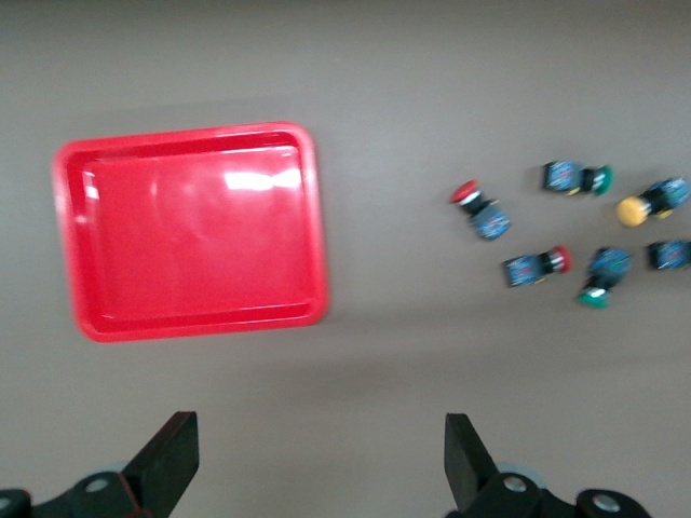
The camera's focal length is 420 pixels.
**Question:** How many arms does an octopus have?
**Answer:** Eight arms

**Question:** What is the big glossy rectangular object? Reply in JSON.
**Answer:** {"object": "tray"}

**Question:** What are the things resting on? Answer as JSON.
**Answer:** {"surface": "plain grey surface"}

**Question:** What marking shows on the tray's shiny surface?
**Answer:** It has bright white glare from reflected light.

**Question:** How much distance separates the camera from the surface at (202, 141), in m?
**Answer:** approx. 0.534m

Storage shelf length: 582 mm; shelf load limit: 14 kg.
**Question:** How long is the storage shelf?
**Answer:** The storage shelf is 582 mm long.

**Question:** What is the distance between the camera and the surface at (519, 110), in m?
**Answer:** approx. 0.552m

